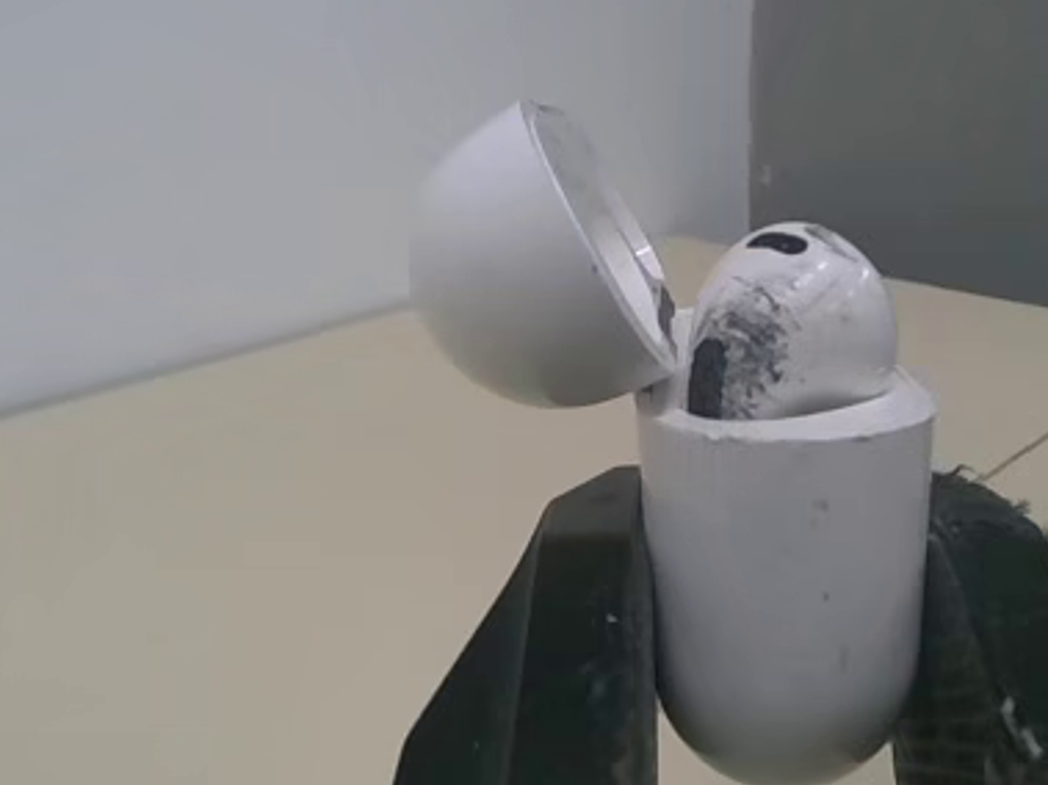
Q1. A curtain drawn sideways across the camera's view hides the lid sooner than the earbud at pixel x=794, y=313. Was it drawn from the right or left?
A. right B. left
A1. B

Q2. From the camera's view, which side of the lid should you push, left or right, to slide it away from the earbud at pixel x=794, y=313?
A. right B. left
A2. A

